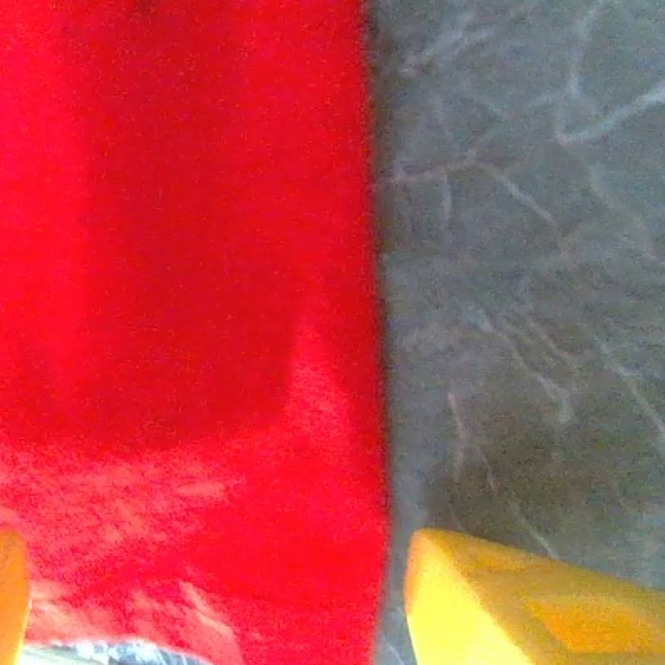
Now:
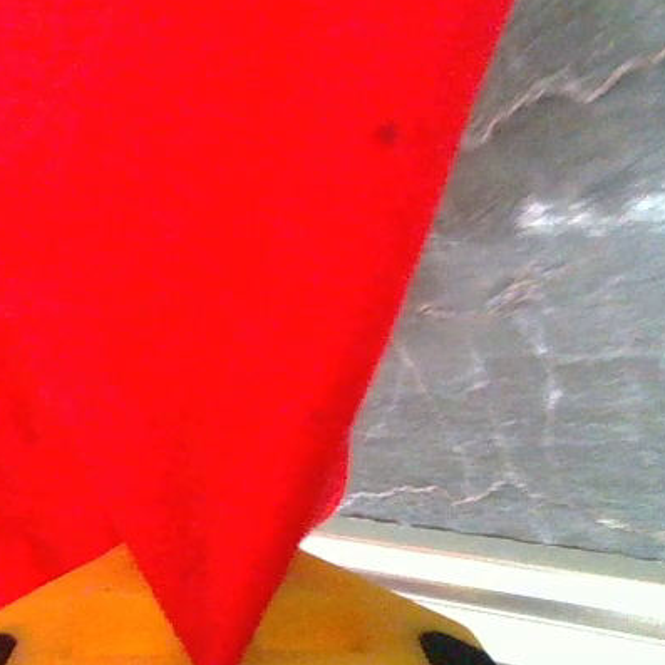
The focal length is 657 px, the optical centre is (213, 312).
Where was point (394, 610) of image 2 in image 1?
on the gripper
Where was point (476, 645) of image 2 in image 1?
on the gripper
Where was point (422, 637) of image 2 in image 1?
on the gripper
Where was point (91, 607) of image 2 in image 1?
on the gripper
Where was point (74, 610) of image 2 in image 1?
on the gripper
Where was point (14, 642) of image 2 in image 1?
on the gripper
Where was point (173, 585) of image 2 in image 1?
on the gripper
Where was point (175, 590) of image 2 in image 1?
on the gripper
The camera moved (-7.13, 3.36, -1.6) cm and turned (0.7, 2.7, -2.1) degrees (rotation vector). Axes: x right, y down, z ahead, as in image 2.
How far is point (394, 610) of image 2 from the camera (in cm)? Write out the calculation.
Same point in image 1: it moves with the camera, so can't triangulate
Depth by eye ≈ 6.8 cm
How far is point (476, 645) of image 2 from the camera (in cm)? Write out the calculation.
Same point in image 1: it moves with the camera, so can't triangulate
Depth by eye ≈ 6.2 cm
